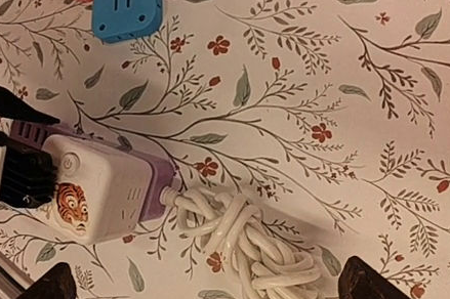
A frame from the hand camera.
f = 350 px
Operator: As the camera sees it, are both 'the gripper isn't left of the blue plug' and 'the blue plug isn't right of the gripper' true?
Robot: yes
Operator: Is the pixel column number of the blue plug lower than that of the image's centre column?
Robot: yes
